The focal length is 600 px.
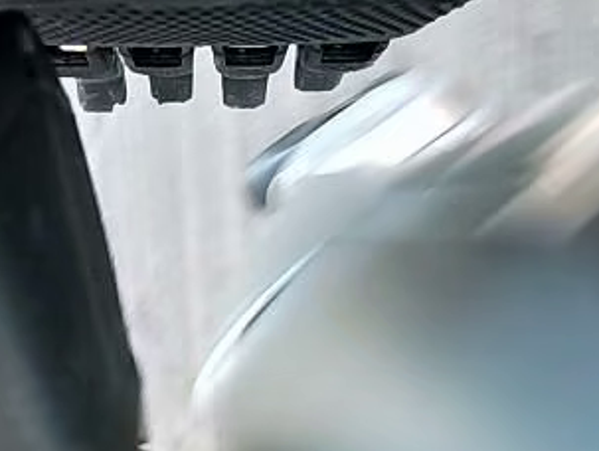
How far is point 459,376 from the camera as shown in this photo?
75mm

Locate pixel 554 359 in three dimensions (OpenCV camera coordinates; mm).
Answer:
(27, 14, 72)

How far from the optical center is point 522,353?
0.073m

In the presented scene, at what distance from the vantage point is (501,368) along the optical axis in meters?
0.074

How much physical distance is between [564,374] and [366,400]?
0.022m

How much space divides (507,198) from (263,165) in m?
0.553

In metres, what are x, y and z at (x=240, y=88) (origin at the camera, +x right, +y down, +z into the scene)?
(-0.013, -0.030, 0.131)

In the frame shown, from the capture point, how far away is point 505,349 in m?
0.074

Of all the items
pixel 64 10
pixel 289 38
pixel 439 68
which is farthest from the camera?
pixel 439 68

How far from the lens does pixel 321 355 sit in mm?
116

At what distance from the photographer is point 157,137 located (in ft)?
2.109

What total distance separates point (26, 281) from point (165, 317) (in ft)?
2.122

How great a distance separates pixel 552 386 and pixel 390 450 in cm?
2.0

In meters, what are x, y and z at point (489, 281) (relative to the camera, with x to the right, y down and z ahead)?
(0.023, 0.007, 0.081)

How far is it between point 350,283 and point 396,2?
0.208 feet

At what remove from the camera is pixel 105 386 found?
0.204 ft

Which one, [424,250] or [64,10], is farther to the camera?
[424,250]

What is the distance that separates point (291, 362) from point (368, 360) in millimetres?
38

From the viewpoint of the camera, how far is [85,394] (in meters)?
0.059

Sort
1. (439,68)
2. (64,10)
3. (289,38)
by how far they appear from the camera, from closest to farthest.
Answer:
(64,10) → (289,38) → (439,68)

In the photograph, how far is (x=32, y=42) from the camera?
0.059 meters

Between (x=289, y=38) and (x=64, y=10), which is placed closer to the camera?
(x=64, y=10)
